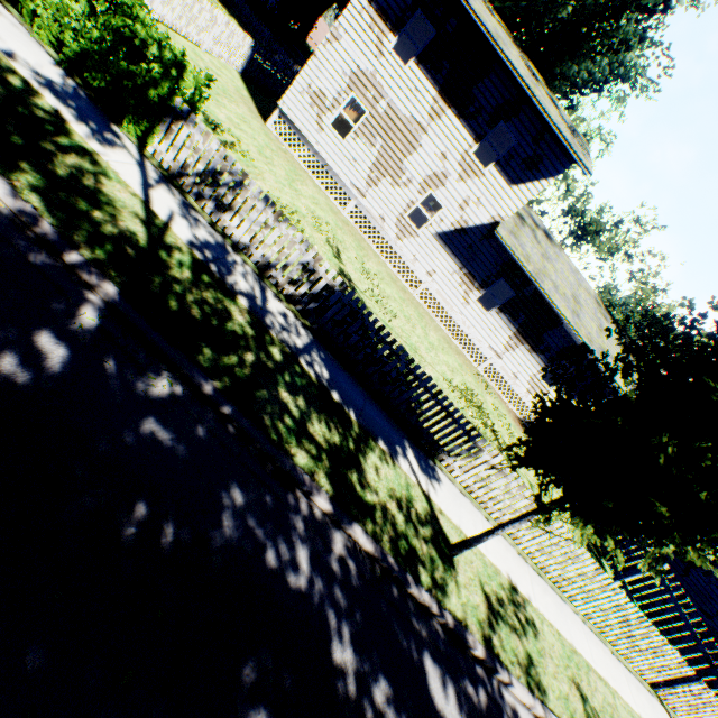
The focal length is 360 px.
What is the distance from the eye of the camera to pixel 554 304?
15.0 meters

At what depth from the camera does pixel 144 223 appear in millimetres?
5746

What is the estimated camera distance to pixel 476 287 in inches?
656

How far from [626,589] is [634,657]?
399 cm

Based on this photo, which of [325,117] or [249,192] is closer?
[249,192]

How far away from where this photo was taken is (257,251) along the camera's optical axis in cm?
757

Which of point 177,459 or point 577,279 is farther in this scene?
point 577,279

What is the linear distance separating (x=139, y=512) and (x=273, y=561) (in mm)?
1555

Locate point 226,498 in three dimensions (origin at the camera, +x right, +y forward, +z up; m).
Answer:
(-1.52, 4.12, -1.60)

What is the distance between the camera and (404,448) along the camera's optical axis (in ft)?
25.2

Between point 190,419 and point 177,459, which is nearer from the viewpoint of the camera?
point 177,459

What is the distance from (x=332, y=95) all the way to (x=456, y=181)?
20.4 feet

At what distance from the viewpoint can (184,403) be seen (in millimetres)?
4469

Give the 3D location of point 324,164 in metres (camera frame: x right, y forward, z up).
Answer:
(-1.53, 16.09, 8.73)

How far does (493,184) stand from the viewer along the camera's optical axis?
587 inches

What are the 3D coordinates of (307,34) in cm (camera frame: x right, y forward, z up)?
(-780, 5488, 4964)

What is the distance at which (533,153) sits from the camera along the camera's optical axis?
14.2 m

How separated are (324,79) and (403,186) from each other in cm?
528

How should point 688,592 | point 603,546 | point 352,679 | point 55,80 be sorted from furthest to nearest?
point 688,592
point 603,546
point 55,80
point 352,679

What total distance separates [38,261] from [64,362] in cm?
142

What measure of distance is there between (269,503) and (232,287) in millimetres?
3874

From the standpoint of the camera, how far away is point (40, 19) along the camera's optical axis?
20.9ft

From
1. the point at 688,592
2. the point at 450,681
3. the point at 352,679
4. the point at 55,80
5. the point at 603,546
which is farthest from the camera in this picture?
the point at 688,592
